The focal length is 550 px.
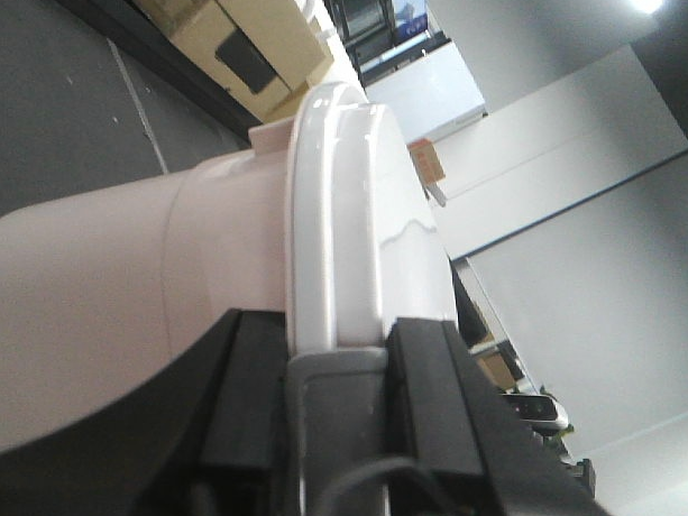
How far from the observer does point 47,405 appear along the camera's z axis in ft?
0.513

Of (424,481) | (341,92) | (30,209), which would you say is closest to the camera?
(424,481)

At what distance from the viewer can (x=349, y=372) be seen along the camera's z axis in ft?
0.315

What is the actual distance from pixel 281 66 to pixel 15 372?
4.051ft

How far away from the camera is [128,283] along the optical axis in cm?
14.9

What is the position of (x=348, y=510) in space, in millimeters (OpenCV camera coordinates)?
(1, 38, 86)

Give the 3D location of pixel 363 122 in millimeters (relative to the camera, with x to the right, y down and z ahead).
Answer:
(5, -33, 132)

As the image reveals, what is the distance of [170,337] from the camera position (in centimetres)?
14.5

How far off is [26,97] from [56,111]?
0.049m

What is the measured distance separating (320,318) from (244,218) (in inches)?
1.89

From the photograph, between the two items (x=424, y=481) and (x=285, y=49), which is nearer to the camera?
(x=424, y=481)

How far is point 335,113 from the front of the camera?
0.433 ft

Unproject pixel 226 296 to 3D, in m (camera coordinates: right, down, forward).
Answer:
(-0.029, 0.010, 0.136)

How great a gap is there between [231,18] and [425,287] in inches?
42.86

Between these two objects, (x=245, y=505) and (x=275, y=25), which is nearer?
(x=245, y=505)

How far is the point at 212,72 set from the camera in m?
1.188

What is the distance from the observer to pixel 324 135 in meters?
0.124

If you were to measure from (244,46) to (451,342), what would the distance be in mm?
1201

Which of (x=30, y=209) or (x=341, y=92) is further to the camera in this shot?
(x=30, y=209)

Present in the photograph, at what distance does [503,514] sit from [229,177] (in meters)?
0.112

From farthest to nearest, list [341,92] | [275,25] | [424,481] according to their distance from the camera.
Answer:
[275,25]
[341,92]
[424,481]

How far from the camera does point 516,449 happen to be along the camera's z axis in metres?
0.077

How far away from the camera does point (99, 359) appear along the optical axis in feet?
0.499
